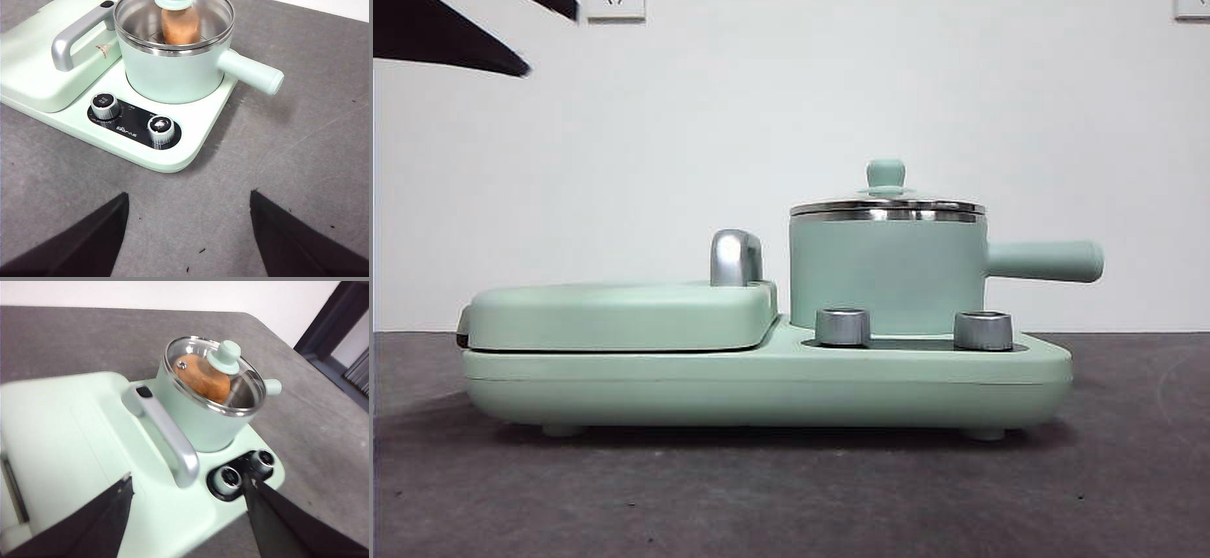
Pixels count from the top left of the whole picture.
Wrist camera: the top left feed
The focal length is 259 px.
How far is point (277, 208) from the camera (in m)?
0.102
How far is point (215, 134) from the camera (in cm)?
40.6
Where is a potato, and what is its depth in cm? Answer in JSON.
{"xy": [179, 24], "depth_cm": 33.5}
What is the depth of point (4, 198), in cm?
33.4
